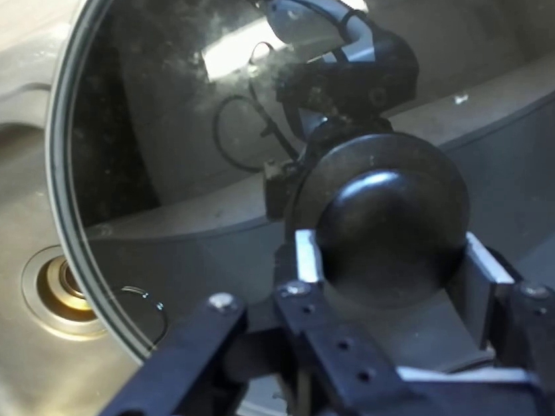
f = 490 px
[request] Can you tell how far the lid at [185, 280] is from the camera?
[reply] approximately 21.8 centimetres
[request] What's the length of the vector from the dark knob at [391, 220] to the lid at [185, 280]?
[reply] approximately 10.5 centimetres
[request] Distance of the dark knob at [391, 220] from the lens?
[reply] approximately 15.2 centimetres
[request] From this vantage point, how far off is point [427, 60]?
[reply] approximately 19.3 centimetres
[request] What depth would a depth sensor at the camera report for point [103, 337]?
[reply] approximately 58.0 centimetres
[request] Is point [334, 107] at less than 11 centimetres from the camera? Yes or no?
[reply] no
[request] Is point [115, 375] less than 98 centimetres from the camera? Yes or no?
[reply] yes
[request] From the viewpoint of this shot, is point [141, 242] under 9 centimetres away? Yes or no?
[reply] no
